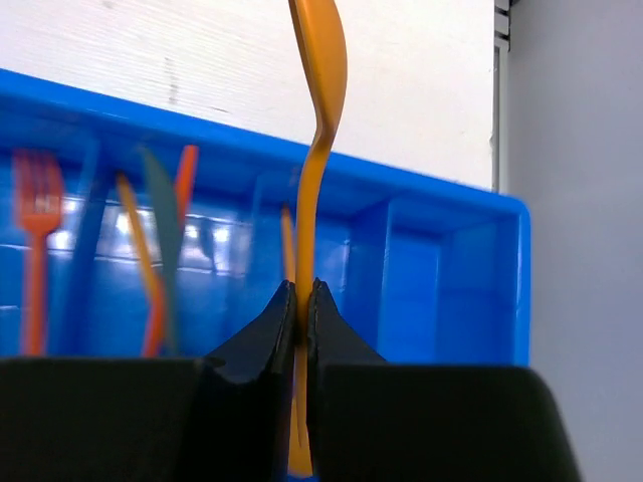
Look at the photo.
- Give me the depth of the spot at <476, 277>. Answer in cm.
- 27.6 centimetres.
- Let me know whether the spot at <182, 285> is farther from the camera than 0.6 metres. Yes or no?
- No.
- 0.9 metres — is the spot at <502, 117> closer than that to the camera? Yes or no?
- Yes.
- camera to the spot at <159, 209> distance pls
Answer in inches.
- Around 7.4 inches.
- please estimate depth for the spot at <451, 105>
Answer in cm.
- I'd estimate 35.2 centimetres.
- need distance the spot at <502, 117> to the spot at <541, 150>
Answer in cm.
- Estimated: 5.1 centimetres.
